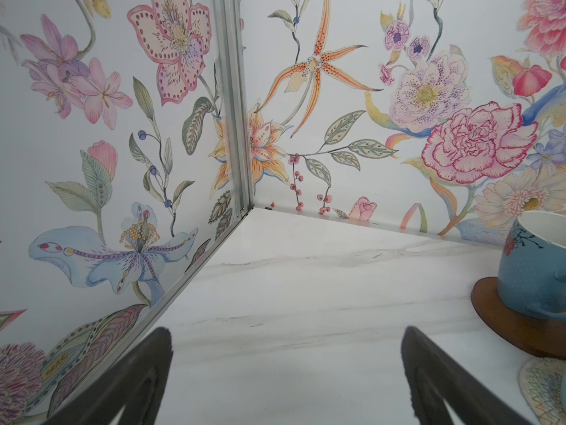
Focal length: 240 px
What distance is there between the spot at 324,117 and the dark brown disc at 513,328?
The real-world distance between the spot at 324,117 and the dark brown disc at 513,328 is approximately 40.0 cm.

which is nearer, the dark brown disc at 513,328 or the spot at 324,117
Checking the dark brown disc at 513,328 against the spot at 324,117, the one with less depth is the dark brown disc at 513,328.

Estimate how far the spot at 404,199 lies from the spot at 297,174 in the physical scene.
A string stretched from the spot at 297,174 to the spot at 404,199 would measure 22.6 cm.

